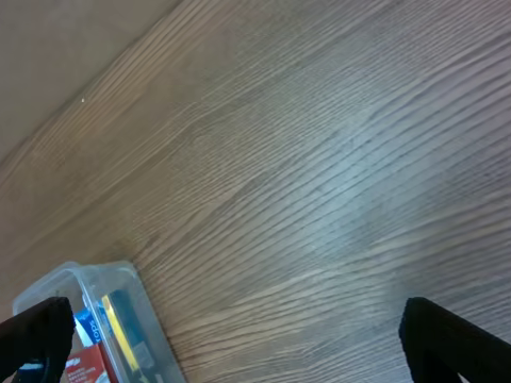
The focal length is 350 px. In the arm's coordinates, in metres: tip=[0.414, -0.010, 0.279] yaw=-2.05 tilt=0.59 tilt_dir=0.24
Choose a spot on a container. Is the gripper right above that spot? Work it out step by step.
Container: at (94, 285)
Going straight down, the gripper lands at: (345, 226)
Error right in the image ≈ -0.266 m
Error up in the image ≈ -0.074 m
Image right, in the arm's axes = (cos(yaw), sin(yaw)) = (cos(-2.05), sin(-2.05)) = (-0.461, -0.887)
Image up, in the arm's axes = (-sin(yaw), cos(yaw)) = (0.887, -0.461)
Move = error right × image right + error up × image up = -0.266 × (-0.461, -0.887) + (-0.074) × (0.887, -0.461) = (0.057, 0.270) m
Target = tip + move = (0.414, -0.010) + (0.057, 0.270) = (0.471, 0.260) m
Length of the move = √(0.057² + 0.270²) = 0.276 m
Lined up (within 0.02 m)? 0.276 ≥ 0.02, so no
